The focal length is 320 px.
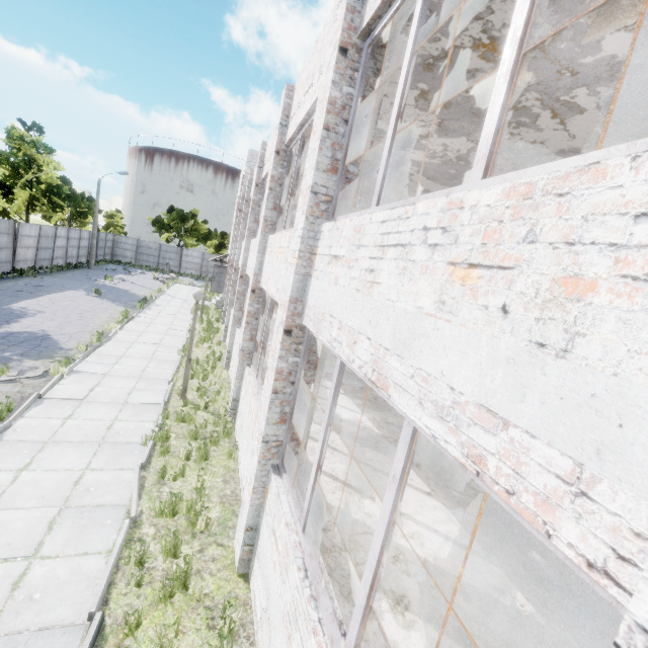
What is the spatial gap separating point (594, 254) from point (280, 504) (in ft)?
13.5

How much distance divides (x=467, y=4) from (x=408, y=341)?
3.96 meters

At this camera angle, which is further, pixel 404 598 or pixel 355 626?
pixel 404 598

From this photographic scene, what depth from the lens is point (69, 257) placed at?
1250 inches

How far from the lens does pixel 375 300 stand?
252 cm

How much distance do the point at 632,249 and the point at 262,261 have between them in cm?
805

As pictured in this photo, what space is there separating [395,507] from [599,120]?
6363mm

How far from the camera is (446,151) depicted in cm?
711

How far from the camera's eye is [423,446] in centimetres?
791

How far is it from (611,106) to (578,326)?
18.4 ft

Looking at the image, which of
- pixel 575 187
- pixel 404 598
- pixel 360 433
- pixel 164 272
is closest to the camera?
pixel 575 187

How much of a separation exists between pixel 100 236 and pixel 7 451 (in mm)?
41064

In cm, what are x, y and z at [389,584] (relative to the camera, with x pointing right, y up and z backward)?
(82, -327, -406)

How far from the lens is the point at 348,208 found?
4316 millimetres

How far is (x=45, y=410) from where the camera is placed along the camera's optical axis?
8125mm

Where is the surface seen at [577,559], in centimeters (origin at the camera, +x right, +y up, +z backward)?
(80, -75, -103)

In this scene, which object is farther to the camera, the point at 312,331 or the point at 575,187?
the point at 312,331

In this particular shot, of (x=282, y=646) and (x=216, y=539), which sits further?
(x=216, y=539)

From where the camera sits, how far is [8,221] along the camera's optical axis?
21.8 m

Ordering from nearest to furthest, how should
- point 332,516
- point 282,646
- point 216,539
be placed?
point 282,646, point 332,516, point 216,539

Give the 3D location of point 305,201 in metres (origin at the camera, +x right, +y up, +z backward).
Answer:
(-0.25, 1.61, -4.28)

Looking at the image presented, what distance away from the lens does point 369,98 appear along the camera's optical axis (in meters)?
4.09

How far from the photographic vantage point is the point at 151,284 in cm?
3216
